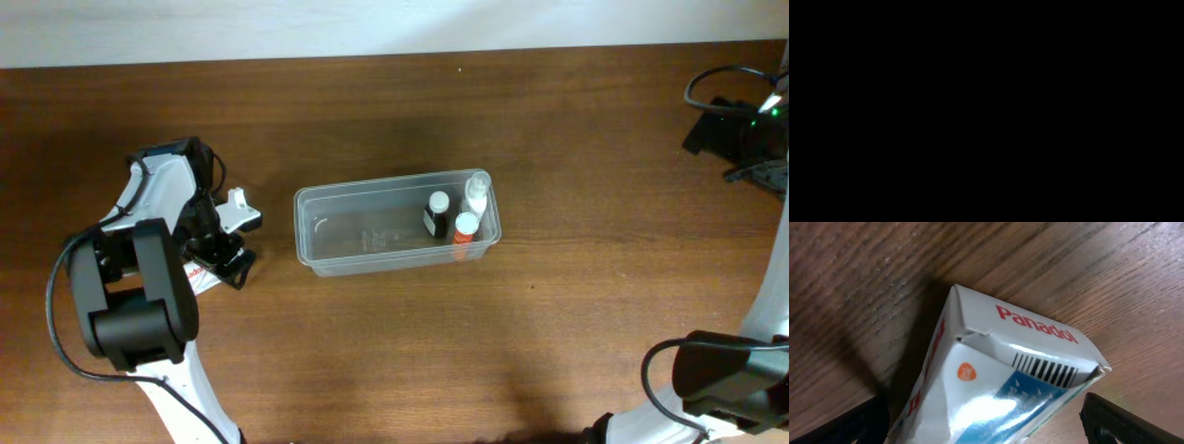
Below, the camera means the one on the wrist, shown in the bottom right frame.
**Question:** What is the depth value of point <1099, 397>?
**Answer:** 8.4 cm.

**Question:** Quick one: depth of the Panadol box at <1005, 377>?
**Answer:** 5.1 cm.

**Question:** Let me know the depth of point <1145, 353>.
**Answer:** 10.1 cm.

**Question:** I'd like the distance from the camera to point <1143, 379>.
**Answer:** 11.9 cm.

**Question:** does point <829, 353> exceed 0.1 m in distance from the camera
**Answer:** No.

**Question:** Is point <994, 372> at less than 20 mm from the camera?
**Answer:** No.

